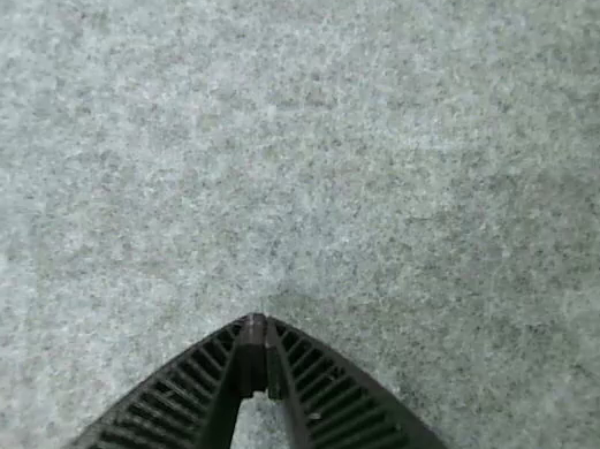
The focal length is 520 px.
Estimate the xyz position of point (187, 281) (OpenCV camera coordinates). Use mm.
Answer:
(-29, 15, 133)

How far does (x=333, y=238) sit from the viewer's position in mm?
133

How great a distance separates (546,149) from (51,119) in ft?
0.423

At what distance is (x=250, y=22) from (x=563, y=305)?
107 mm

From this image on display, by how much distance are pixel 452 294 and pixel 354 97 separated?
0.056m

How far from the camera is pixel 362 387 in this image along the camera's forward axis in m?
0.096

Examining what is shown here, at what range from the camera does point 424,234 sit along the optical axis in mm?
132

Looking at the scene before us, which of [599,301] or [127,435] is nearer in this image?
[127,435]

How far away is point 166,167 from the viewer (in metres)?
0.137

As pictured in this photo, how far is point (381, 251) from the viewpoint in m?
0.132

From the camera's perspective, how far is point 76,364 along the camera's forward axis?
0.435ft

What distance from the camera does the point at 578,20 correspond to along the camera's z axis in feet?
0.447

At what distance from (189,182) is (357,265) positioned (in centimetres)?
4.9

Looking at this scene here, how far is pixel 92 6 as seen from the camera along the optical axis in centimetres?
14.4

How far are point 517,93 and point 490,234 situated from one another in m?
0.036

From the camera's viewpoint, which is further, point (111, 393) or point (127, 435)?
point (111, 393)

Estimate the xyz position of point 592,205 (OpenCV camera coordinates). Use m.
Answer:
(0.071, -0.005, 0.131)

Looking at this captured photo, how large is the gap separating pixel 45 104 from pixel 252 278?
7.4 cm

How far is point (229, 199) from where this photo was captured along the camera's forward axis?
135mm

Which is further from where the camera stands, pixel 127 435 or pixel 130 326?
pixel 130 326

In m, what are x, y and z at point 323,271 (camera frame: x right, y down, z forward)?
(0.006, 0.012, 0.132)
